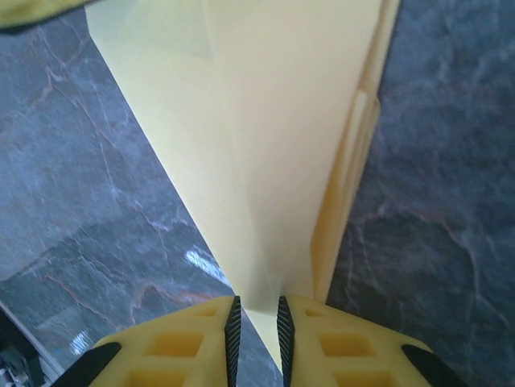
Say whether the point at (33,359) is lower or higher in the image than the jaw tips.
lower
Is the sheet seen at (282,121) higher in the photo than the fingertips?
yes
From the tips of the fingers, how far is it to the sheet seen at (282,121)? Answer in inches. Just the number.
2.2
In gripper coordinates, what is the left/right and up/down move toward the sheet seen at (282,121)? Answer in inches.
right: 0.2 / up: 2.2
